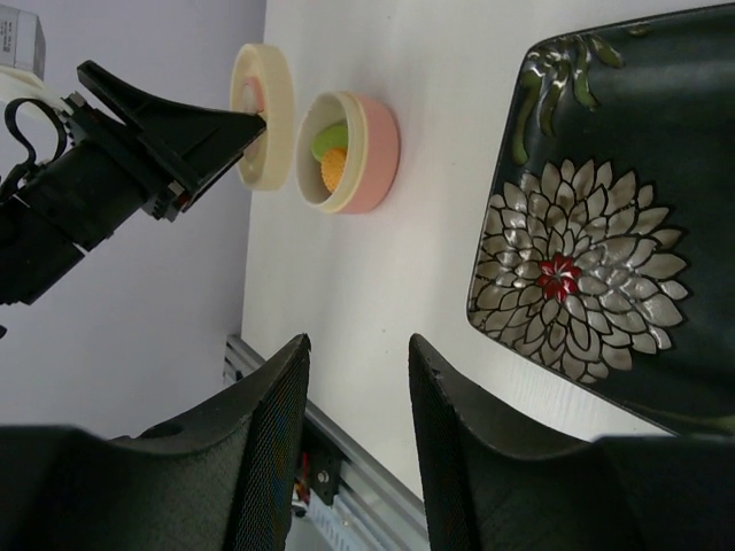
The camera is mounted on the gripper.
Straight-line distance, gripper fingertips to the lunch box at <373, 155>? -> 28.1 centimeters
